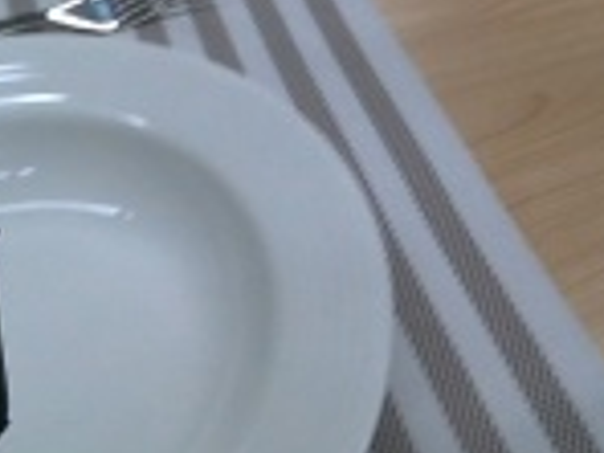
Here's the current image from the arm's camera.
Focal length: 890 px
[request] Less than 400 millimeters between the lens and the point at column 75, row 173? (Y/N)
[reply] Y
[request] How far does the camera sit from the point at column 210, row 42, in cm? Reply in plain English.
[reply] The estimated depth of the point at column 210, row 42 from the camera is 34.8 centimeters.
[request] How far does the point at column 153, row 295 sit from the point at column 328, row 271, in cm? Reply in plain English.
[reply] The point at column 328, row 271 and the point at column 153, row 295 are 5.9 centimeters apart.
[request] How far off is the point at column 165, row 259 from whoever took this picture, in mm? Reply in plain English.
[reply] The depth of the point at column 165, row 259 is 267 millimeters.
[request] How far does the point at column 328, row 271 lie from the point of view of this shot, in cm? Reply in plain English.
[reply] The range from the camera to the point at column 328, row 271 is 23.3 centimeters.
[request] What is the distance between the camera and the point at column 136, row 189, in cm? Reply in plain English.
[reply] Seen from the camera, the point at column 136, row 189 lies at a depth of 27.7 centimeters.
